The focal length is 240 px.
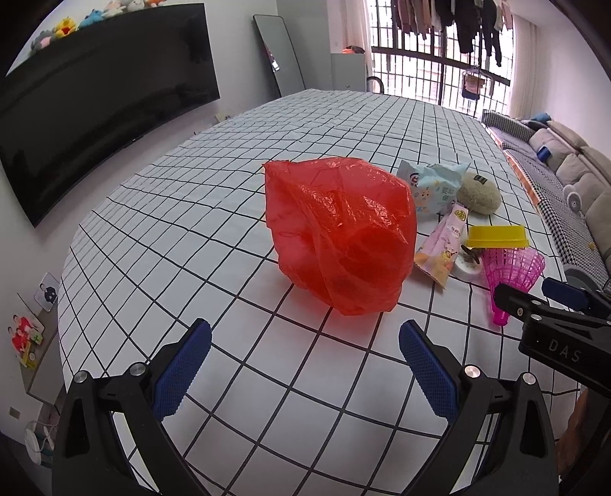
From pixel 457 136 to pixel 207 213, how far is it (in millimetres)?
601

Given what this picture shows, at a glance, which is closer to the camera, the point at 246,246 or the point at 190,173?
the point at 246,246

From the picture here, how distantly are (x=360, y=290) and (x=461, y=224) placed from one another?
0.526ft

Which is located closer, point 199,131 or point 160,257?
point 160,257

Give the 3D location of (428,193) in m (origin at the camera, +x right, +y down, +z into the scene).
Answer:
(0.123, -0.062, 0.207)

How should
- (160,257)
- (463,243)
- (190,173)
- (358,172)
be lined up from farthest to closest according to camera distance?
(190,173), (160,257), (463,243), (358,172)

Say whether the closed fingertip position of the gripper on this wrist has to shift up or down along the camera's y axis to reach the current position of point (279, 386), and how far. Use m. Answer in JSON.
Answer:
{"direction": "down", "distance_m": 0.055}

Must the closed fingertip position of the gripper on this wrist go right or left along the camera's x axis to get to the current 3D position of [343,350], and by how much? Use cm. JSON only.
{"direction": "right", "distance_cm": 2.7}

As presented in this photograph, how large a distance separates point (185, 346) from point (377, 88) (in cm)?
372.7

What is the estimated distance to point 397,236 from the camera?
96 millimetres

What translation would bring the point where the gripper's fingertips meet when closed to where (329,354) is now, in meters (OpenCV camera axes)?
(0.017, 0.036, 0.025)

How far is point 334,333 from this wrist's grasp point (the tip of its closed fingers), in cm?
4.8

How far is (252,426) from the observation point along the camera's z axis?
4.81 inches

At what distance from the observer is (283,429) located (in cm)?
12.1

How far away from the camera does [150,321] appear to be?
180mm

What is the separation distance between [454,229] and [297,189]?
170 millimetres

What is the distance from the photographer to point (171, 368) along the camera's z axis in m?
0.07

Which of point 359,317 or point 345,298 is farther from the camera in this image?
point 359,317

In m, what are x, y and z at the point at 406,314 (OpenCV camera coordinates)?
(0.080, 0.047, 0.170)

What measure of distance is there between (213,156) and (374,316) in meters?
0.43

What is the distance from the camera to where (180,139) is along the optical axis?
1.24 meters

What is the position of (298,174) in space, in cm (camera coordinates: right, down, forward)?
(-0.4, -4.4, 12.2)

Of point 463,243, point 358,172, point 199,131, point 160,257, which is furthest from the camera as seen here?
point 199,131

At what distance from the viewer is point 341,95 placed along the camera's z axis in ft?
2.62

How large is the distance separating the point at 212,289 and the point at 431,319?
19.1 cm

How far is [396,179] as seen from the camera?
0.11 metres

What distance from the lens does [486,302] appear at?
6.49 inches
